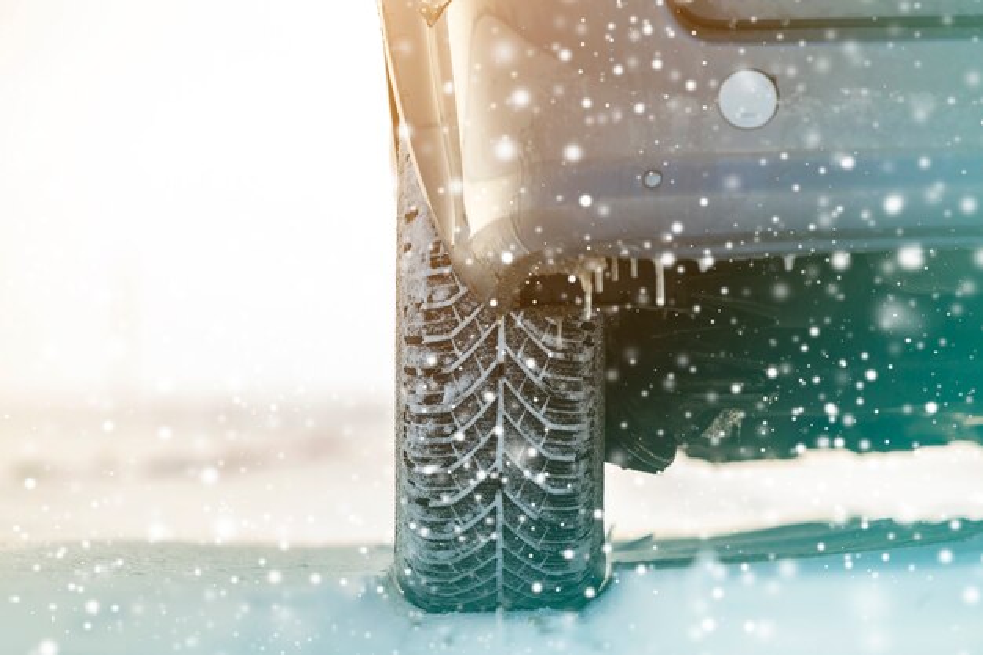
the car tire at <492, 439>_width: 0.2m
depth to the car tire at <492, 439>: 1.4m
